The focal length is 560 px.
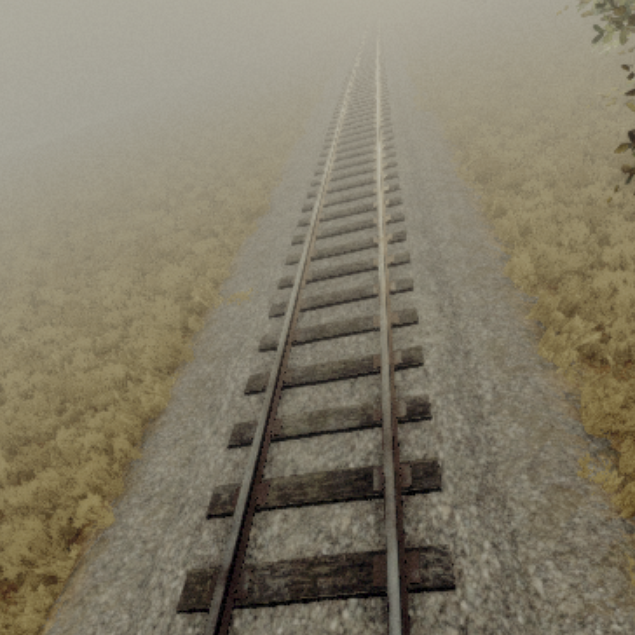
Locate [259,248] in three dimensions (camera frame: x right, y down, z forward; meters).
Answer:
(-1.38, -1.61, 13.28)

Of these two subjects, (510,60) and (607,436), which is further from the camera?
(510,60)

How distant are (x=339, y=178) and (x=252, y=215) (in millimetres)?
3130

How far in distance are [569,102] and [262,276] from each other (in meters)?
11.8

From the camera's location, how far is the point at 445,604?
4.39 m

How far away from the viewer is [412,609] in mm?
4432

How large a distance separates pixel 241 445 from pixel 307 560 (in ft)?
6.71

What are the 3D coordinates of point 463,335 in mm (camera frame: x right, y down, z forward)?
(2073, 268, 7923)

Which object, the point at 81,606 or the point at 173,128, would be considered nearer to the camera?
the point at 81,606

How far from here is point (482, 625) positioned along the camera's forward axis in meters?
4.18

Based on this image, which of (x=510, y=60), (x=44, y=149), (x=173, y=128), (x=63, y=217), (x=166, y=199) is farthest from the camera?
(x=44, y=149)

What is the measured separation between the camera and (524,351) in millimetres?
7263

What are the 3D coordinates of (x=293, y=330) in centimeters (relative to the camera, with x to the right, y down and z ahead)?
(-37, 22, 887)

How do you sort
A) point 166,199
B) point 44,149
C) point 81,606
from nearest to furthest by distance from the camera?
point 81,606 → point 166,199 → point 44,149

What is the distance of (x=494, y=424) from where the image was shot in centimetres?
623

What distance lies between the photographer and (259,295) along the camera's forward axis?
1077 centimetres

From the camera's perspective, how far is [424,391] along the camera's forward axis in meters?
6.81

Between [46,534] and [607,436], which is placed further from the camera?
[46,534]

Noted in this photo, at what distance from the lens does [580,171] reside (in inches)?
509

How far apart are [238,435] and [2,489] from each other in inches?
154
